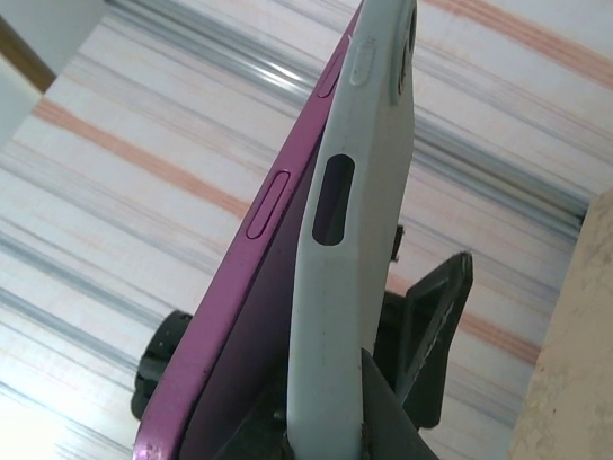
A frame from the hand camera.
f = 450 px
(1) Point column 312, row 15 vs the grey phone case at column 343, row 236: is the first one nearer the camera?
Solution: no
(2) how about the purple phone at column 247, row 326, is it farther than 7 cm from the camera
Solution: yes
